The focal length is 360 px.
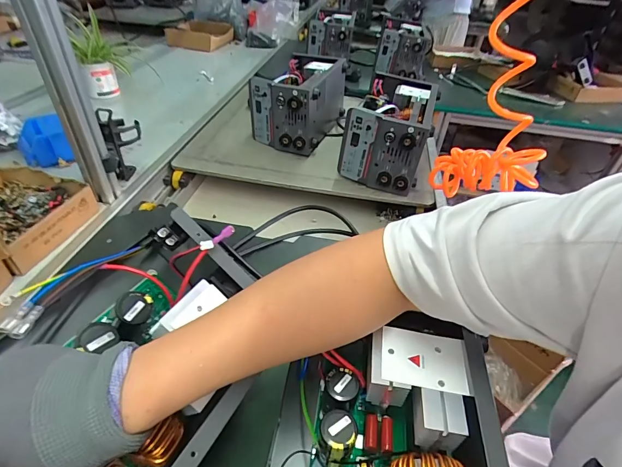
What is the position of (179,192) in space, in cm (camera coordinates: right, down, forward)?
(-29.9, -9.3, 81.6)

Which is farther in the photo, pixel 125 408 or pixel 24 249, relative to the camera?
pixel 24 249

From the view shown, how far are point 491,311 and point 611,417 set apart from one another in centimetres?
8.5

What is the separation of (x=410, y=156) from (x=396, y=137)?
0.158 ft

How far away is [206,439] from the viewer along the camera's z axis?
0.852 ft

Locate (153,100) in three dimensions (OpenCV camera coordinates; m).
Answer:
(-0.518, -0.438, 1.177)

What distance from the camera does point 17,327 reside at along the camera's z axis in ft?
0.841

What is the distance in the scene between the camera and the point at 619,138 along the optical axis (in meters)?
1.197

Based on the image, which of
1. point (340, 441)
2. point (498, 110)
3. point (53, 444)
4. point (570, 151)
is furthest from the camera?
point (570, 151)

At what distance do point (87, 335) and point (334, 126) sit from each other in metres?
0.870

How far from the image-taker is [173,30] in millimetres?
1538

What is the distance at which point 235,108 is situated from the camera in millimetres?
1062

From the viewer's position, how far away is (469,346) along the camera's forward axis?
32.5cm

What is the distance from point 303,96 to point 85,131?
42.8 centimetres

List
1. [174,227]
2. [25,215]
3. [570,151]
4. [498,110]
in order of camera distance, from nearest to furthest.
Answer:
[174,227] < [498,110] < [25,215] < [570,151]

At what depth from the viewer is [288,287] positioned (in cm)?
26.7

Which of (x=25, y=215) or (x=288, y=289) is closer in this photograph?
(x=288, y=289)

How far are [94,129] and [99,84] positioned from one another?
54.0 centimetres

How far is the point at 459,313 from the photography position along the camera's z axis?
0.268 meters

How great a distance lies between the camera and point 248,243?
1.990ft

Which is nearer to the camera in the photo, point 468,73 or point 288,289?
point 288,289

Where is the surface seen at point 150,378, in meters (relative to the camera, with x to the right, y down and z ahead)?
(-0.103, 0.094, 0.231)

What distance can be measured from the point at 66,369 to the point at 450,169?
54.0cm
